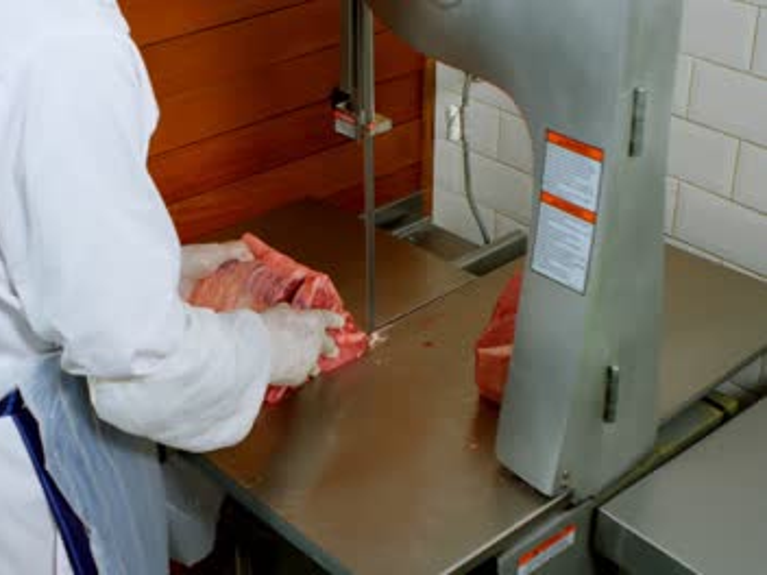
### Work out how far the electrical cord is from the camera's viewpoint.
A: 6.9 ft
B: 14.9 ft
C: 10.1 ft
C

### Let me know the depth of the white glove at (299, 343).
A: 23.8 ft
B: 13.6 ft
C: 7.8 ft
C

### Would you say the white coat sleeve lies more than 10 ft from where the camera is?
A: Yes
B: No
B

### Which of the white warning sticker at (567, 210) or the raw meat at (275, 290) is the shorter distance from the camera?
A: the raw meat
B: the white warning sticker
B

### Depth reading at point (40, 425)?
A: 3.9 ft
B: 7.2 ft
B

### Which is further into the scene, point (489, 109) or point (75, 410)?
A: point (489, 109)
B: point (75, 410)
A

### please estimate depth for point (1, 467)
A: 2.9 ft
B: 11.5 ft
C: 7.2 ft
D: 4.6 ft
C

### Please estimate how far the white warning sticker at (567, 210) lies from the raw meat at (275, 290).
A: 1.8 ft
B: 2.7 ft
A

